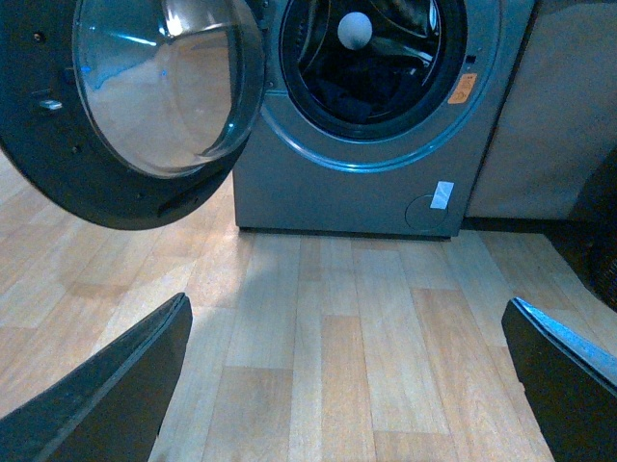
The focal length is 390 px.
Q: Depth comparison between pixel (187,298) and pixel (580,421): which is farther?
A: pixel (187,298)
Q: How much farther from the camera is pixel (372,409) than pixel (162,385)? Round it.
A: 23 inches
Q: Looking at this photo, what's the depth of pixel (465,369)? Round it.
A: 30 inches
